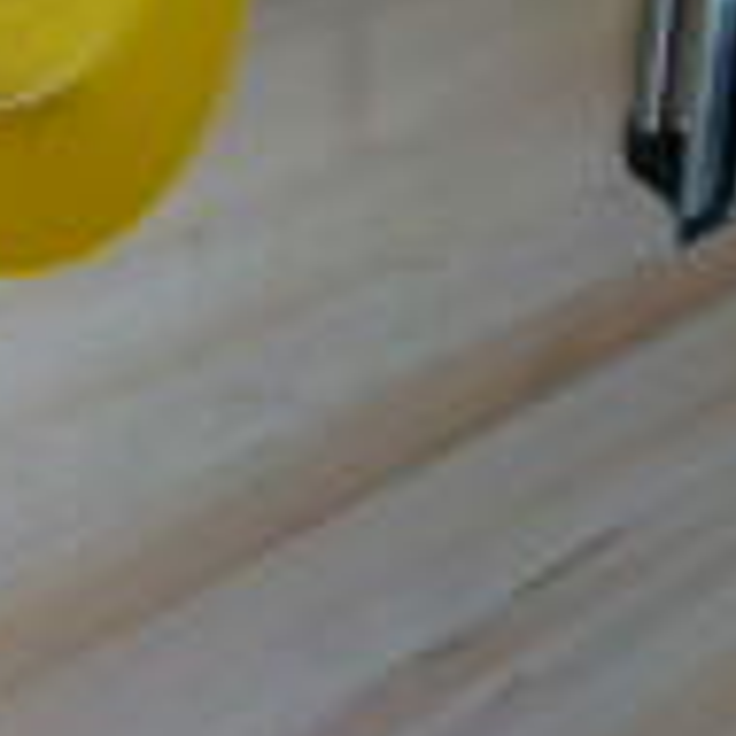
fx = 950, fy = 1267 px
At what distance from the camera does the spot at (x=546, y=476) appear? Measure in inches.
Its depth is about 17.4 in.
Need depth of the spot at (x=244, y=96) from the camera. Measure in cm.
That's 32.0 cm.
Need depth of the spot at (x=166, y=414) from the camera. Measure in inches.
Looks like 13.6 in.
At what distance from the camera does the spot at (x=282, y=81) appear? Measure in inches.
Looks like 12.8 in.
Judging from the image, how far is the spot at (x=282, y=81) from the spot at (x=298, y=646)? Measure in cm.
About 18.2 cm apart.
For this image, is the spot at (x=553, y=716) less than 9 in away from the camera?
No.
